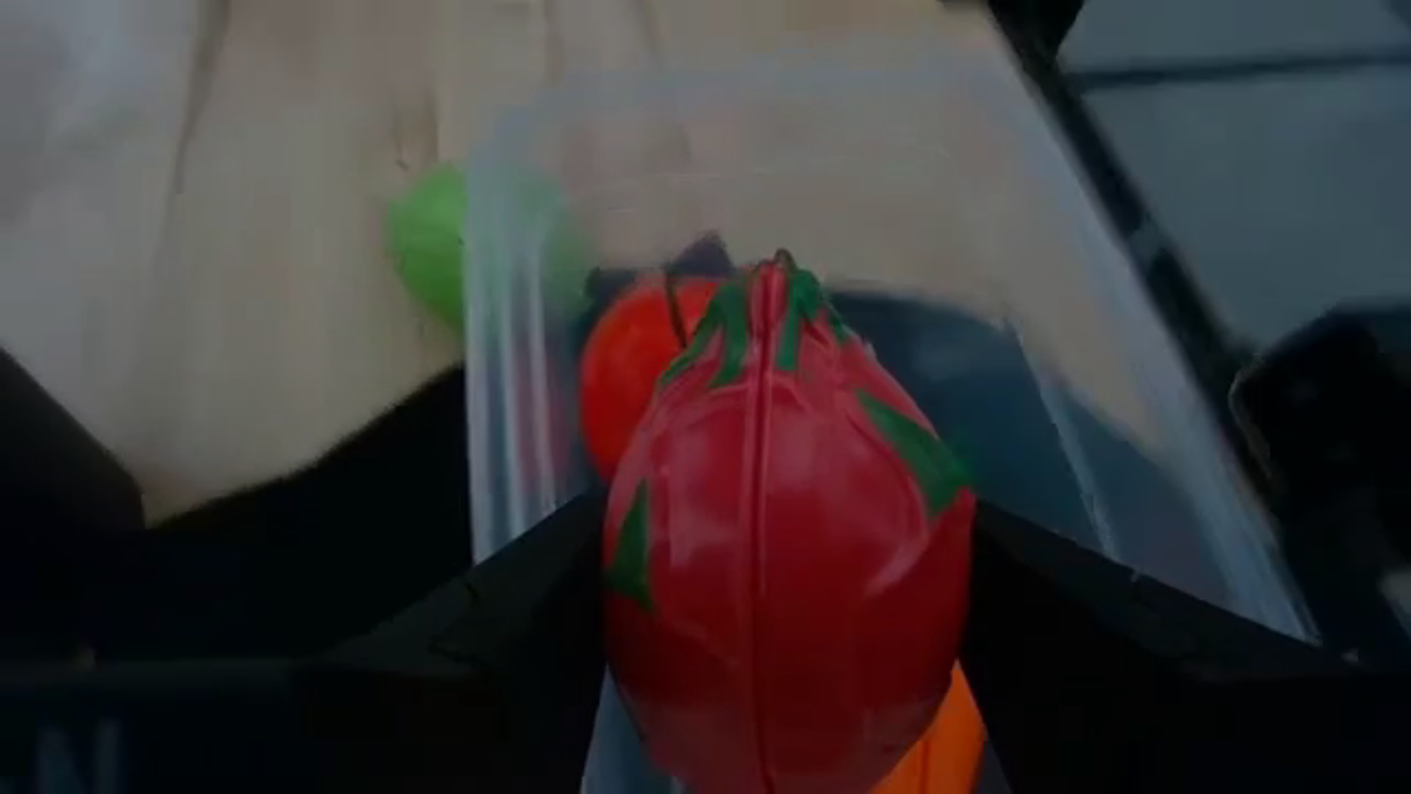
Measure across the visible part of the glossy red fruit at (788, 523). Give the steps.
Actual size ≈ 4.2 cm
Endpoints: (607, 523), (971, 523)
Size in pixels = 971 - 607 = 364 px
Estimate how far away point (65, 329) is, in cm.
22.8
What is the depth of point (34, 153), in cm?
26.1
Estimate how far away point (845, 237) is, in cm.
26.9
